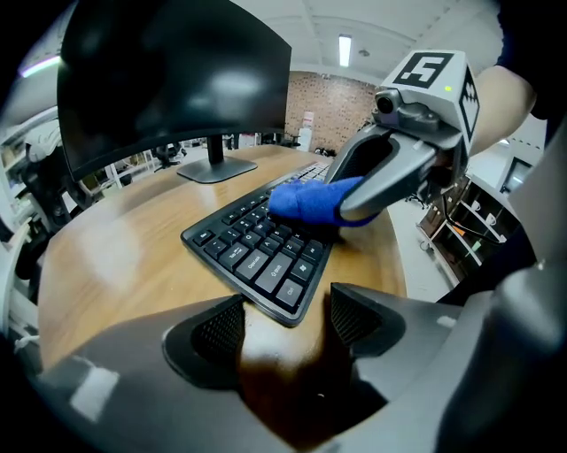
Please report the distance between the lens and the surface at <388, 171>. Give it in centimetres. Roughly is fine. Around 9 cm.
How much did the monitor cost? The photo doesn't show what the monitor cost, so I can't tell.
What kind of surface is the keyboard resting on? It rests on a light brown, wood-look desktop.
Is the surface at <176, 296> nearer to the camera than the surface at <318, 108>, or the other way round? The surface at <176, 296> is nearer.
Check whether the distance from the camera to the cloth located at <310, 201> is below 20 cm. yes
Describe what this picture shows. A gripper with a marker block on it holds a bright blue cloth against a black keyboard on a desk, near a dark curved monitor, while another gripper's jaws show at the bottom of the view.
